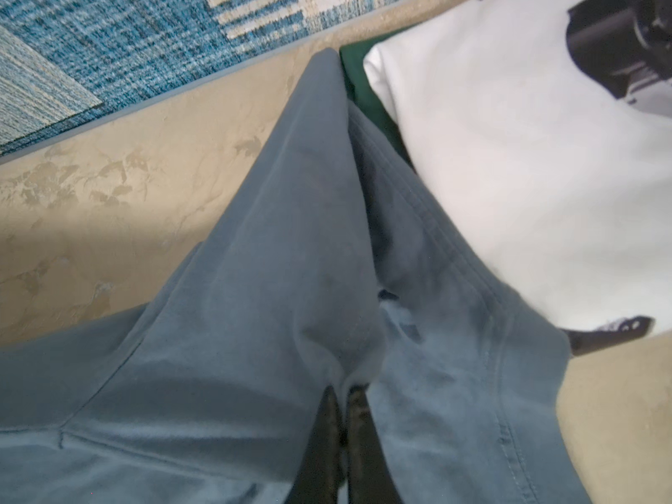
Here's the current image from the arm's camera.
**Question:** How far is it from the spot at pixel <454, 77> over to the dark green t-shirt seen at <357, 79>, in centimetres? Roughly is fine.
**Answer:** 6 centimeters

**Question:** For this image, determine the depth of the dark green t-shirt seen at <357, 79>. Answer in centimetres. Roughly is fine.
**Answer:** 18 centimeters

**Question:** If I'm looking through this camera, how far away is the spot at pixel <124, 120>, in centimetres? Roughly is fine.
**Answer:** 26 centimeters

